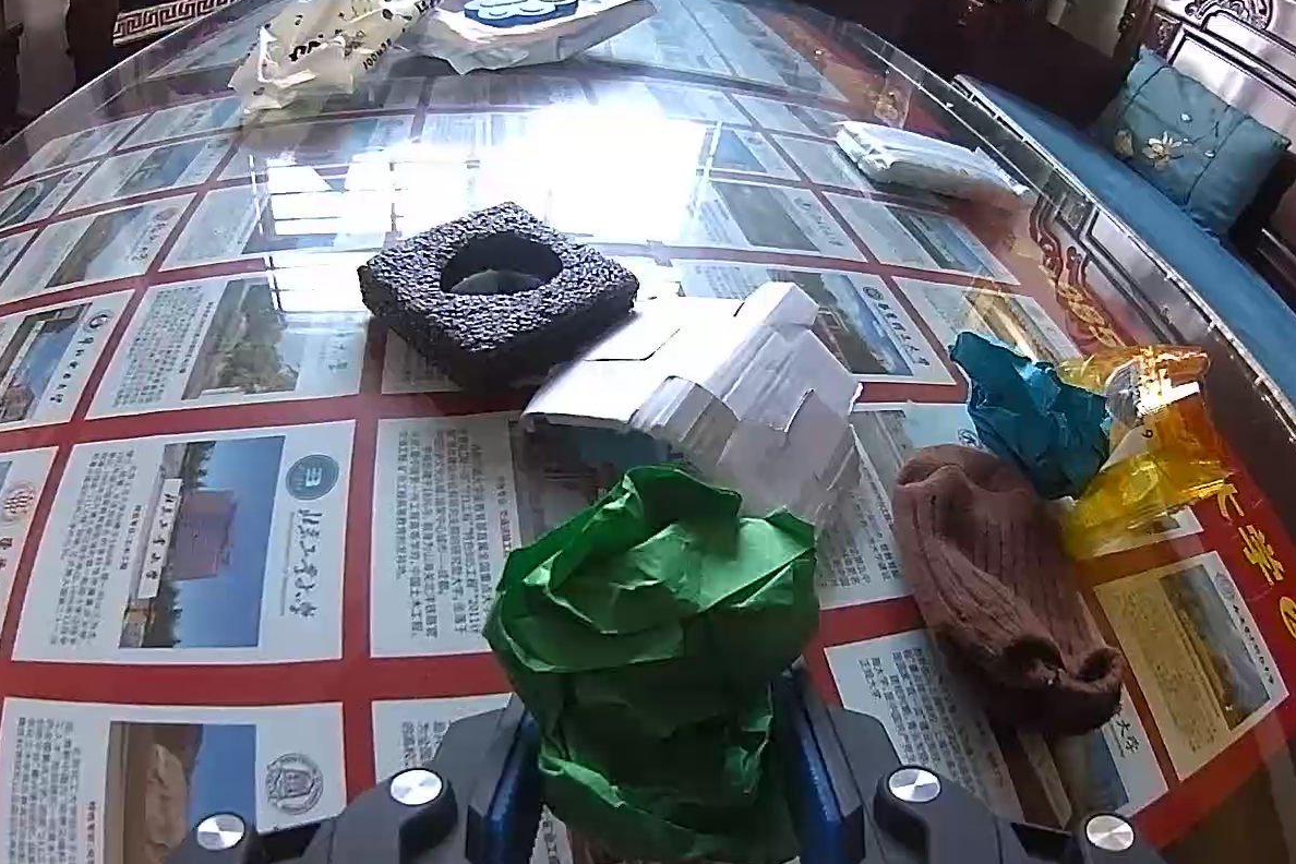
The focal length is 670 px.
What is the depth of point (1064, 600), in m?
0.162
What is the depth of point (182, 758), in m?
0.107
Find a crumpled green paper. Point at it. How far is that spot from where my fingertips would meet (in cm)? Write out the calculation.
Where the fingertips would meet: pixel (663, 670), depth ≈ 13.1 cm
Crumpled green paper: pixel (661, 627), depth ≈ 9.1 cm
Forward = object depth - fingertip depth = 9.1 - 13.1 = -4.0 cm
Right of the fingertips ≈ 0.0 cm
Down from the fingertips ≈ -1.7 cm
Distance = sqrt(forward^2 + right^2 + down^2) = sqrt((-4.0)^2 + 0.0^2 + (-1.7)^2) = 4.3 cm
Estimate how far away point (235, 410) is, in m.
0.167
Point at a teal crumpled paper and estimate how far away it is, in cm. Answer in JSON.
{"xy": [1027, 411], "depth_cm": 18.7}
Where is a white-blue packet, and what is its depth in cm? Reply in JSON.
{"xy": [542, 13], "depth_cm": 38.5}
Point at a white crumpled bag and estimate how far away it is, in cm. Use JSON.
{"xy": [324, 39], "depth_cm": 29.6}
